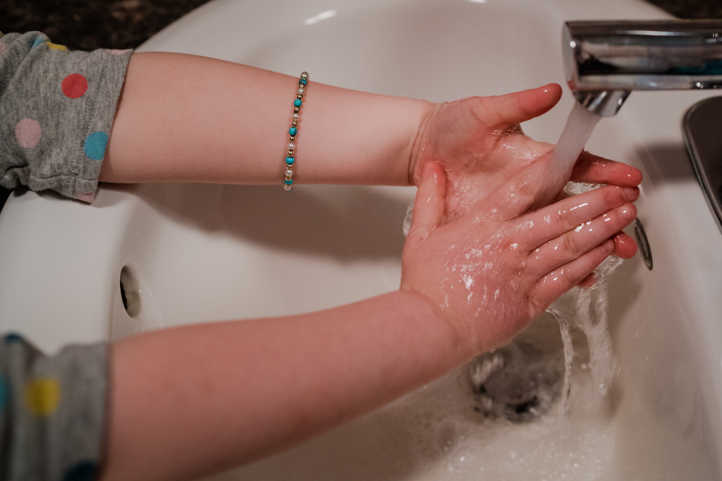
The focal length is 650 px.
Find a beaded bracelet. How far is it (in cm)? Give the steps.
Location: (294, 130)
Edge pixels: (286, 189), (303, 72)
Size in pixels = √((303 − 286)² + (189 − 72)²) = 118 px
Real size ≈ 5.2 cm
Depth = focal length × real size / size in pixels = 650 × 5.2 / 118 = 28.6 cm
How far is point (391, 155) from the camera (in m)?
0.294
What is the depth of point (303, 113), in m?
0.288
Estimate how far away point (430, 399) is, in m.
0.331
